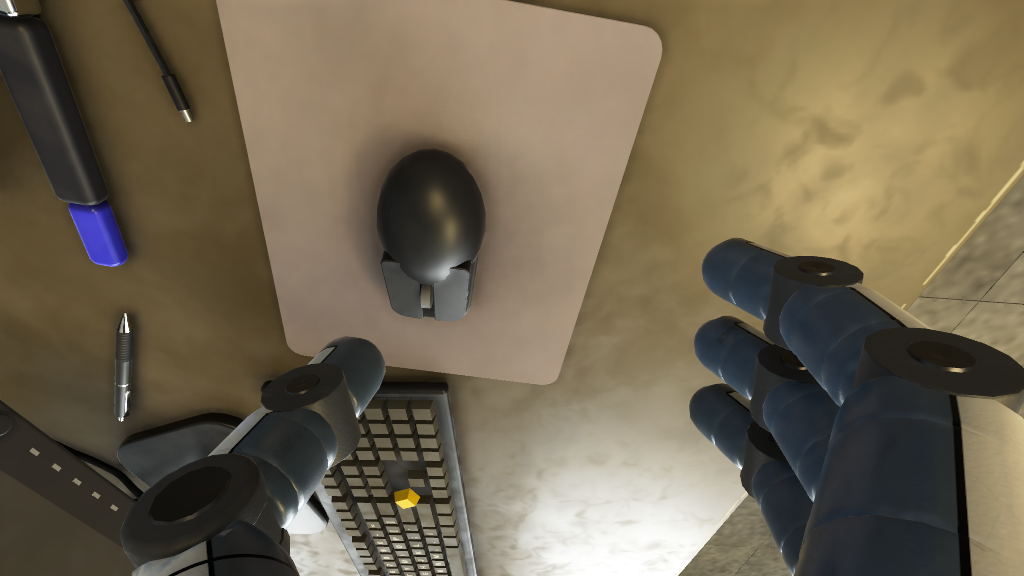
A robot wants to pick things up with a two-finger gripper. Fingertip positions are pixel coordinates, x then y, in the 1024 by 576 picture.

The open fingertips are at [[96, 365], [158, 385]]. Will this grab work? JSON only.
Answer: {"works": true}

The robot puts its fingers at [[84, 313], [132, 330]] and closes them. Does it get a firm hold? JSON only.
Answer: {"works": false, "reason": "off_balance"}

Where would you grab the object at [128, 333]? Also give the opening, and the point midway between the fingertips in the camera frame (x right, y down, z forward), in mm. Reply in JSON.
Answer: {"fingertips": [[106, 362], [149, 375]], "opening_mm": 31, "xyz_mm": [-303, 64, 360]}

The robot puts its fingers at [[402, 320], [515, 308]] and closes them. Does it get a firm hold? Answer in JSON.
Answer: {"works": false, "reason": "slips"}

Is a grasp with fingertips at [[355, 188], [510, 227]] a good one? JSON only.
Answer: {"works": true}

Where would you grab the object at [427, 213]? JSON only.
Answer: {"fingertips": [[365, 229], [501, 248]]}

